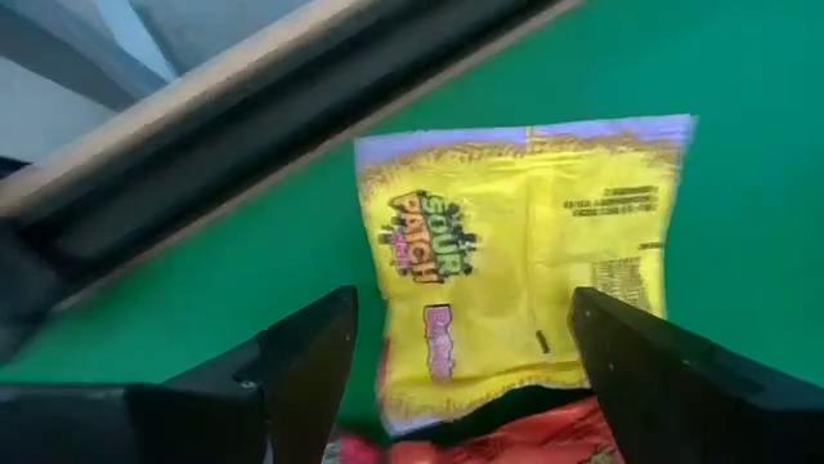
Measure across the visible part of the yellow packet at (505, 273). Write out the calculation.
True size ≈ 7.7 cm
Edges: (379, 287), (663, 257)
Size in pixels = √((663 − 379)² + (287 − 257)²) = 286 px
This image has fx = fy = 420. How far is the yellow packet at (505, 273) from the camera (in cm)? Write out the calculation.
Depth = focal length × true size / size in pixels = 420 × 7.7 / 286 = 11.3 cm
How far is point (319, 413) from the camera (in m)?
0.080
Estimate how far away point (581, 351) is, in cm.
9.9
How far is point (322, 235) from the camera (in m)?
0.121
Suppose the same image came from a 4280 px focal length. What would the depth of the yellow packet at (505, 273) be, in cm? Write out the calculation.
Depth = focal length × true size / size in pixels = 4280 × 7.7 / 286 = 115.2 cm
